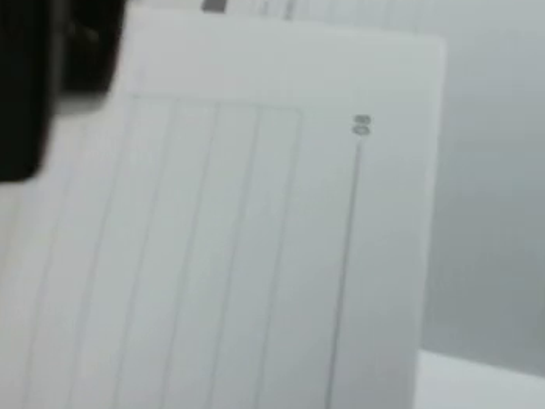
Report the depth value at the point at (5,155). Report lengths in centimeters. Tell me briefly. -> 12.2 cm or so.
what is the distance from camera to the point at (445,221) minus the distance to the point at (11,76)
Report lengths in centimeters. Answer in a sentence. -> The point at (445,221) is 11.7 cm farther back.
The point at (523,82) is how far from the point at (445,221)? Report lengths in centimeters. Tell me briefly. -> About 4.0 cm.
What's the as-the-crow-flies distance from the point at (451,177) to the point at (11,76)? Report lengths in centimeters. Tell me briefly. -> Around 14.1 cm.
Is the point at (523,82) less than 40 cm away from where the picture was taken? Write 1 for yes and 0 for no. -> 1
please estimate depth for the point at (451,177)
Report lengths in centimeters. Answer in a sentence. -> It's 23.6 cm away.
